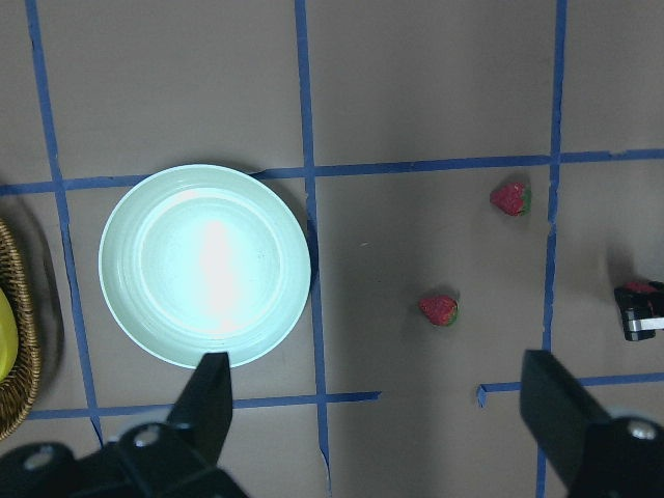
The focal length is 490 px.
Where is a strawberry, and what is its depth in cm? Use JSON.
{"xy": [441, 308], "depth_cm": 47.1}
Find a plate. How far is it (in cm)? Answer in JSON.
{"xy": [205, 267], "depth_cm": 47.3}
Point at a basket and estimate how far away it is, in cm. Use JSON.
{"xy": [19, 386], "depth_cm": 47.2}
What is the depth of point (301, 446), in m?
0.522
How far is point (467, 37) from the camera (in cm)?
44.5
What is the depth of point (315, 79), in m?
0.448
